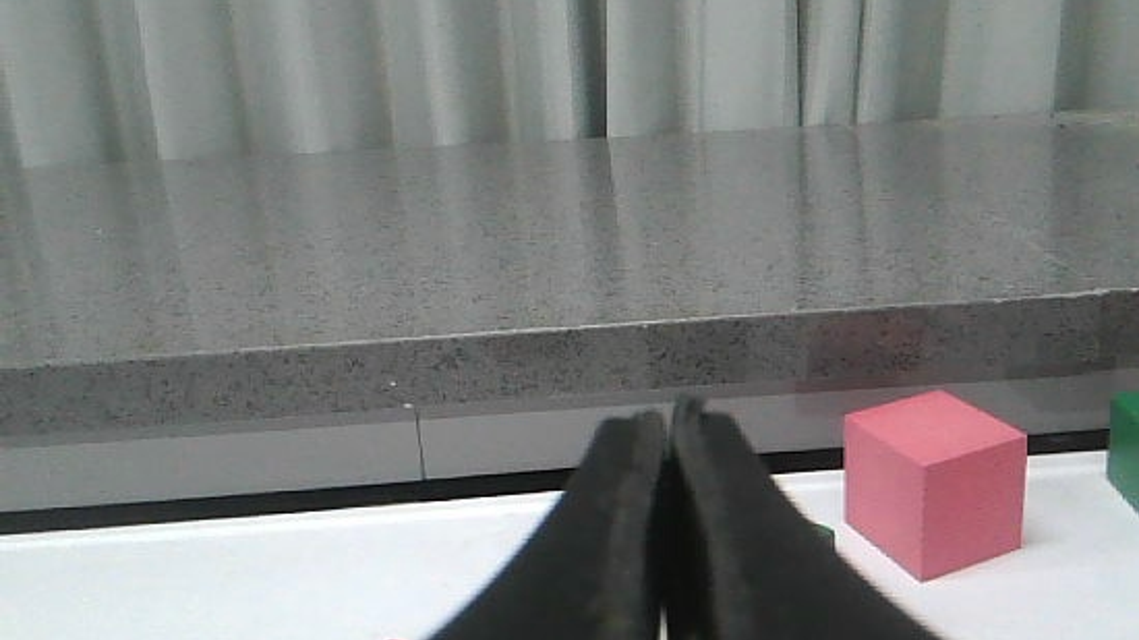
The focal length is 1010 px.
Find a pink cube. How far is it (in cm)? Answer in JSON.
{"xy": [937, 469], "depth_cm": 45.8}
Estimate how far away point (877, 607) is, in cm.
7.6
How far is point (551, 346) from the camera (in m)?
0.542
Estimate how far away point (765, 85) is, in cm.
114.5
